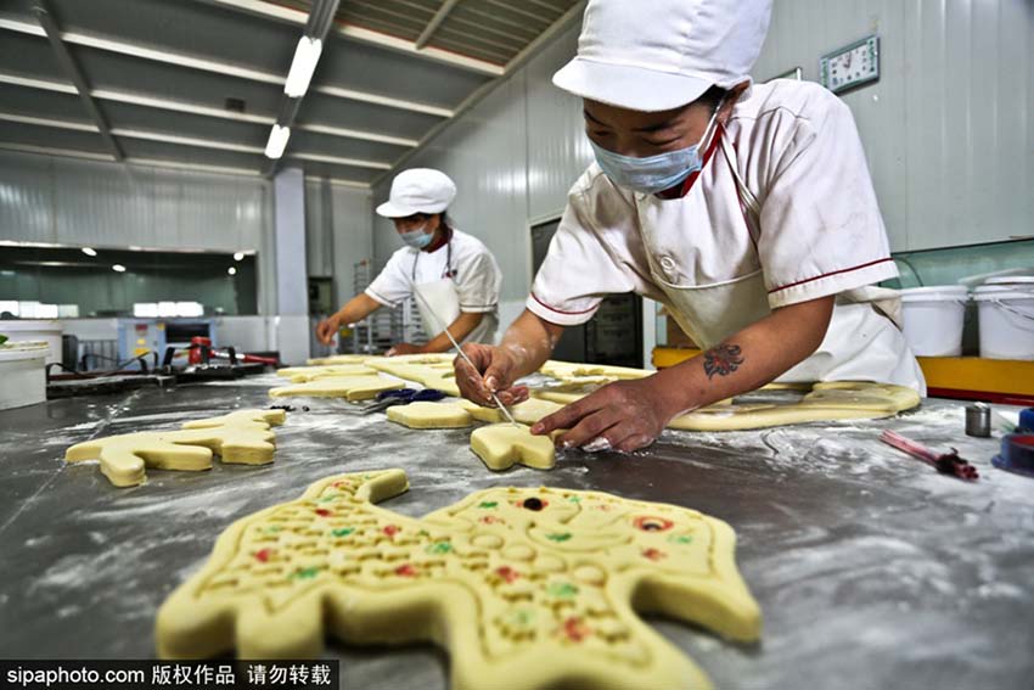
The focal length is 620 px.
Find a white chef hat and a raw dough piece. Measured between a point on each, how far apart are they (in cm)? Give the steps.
White chef hat: at (419, 194), depth ~ 204.1 cm
Raw dough piece: at (807, 408), depth ~ 90.0 cm
Difference in the image plane ~ 95.6 cm
Depth difference = 204.1 - 90.0 = 114.1 cm
Straight-line distance = sqrt(difference in the image plane**2 + depth difference**2) = sqrt(95.6**2 + 114.1**2) = 148.9 cm
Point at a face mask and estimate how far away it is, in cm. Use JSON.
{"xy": [652, 166], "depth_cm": 81.6}
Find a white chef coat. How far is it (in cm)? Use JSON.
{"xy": [746, 241], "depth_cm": 93.5}
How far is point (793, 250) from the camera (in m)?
0.800
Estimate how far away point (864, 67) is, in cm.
182.8
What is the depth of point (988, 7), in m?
1.551
